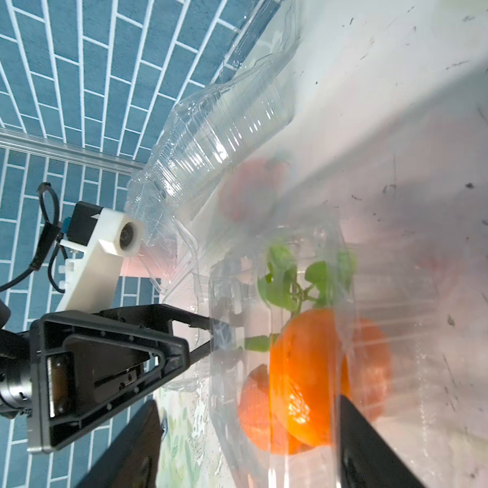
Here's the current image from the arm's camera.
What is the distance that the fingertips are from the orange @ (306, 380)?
0.042 metres
